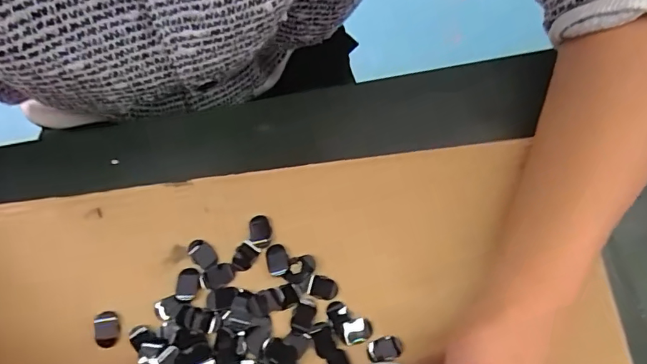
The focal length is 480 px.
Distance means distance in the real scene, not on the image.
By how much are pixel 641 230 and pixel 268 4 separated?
0.263m

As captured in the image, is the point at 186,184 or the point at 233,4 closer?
the point at 233,4

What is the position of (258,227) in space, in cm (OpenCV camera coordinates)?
(-3.9, 2.8, 29.5)

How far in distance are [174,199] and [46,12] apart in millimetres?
120

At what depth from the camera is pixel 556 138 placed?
10.78 inches

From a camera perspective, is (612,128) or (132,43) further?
(132,43)

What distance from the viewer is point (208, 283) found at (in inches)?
11.30

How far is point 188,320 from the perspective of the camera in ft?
0.914

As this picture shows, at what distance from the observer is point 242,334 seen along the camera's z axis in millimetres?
276

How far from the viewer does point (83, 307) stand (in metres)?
0.288

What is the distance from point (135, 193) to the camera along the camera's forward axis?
0.303 m

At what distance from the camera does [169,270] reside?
0.955 feet

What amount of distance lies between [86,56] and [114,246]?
0.366 feet

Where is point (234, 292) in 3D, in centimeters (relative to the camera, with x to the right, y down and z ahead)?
(-5.3, 6.6, 28.7)

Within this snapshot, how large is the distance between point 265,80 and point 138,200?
0.209 metres

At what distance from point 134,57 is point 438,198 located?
206mm

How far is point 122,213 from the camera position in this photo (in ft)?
0.988

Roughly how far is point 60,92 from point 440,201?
23.9cm

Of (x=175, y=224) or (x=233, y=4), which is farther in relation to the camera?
(x=175, y=224)

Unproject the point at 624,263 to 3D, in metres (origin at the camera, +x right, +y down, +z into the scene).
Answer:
(0.181, 0.049, 0.284)

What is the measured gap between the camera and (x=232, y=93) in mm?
450
